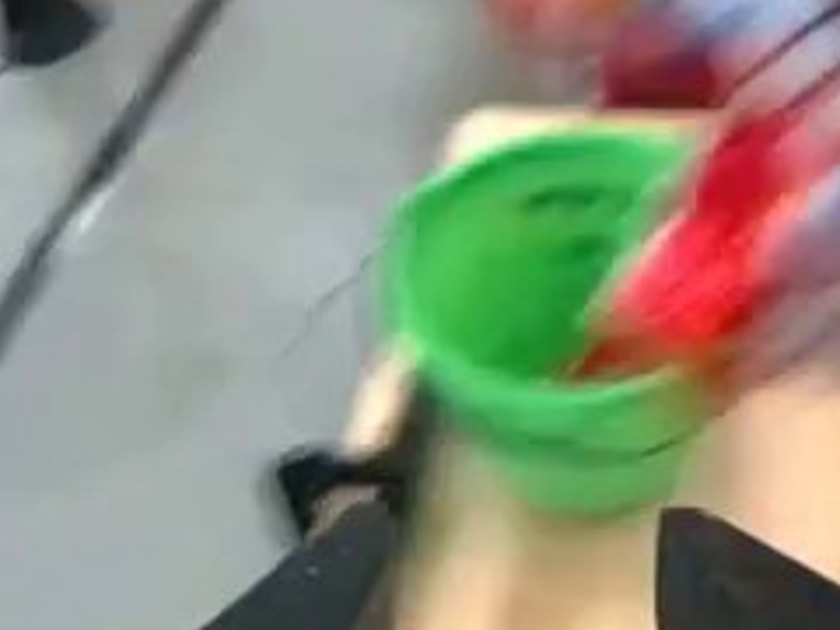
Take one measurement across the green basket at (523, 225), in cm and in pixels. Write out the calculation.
Physical size: about 17.4 cm
Edges: (529, 141), (559, 507)
Size in pixels = sqrt((559 - 529)^2 + (507 - 141)^2) = 367 px
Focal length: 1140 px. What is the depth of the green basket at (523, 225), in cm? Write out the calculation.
Distance from the camera = focal length * physical size / size in pixels = 1140 * 17.4 / 367 = 54.0 cm
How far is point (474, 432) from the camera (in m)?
0.508
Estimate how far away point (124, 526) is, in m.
1.640
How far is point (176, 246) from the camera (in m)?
2.028
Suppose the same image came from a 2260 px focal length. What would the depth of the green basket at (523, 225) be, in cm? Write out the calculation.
Distance from the camera = focal length * physical size / size in pixels = 2260 * 17.4 / 367 = 107.1 cm
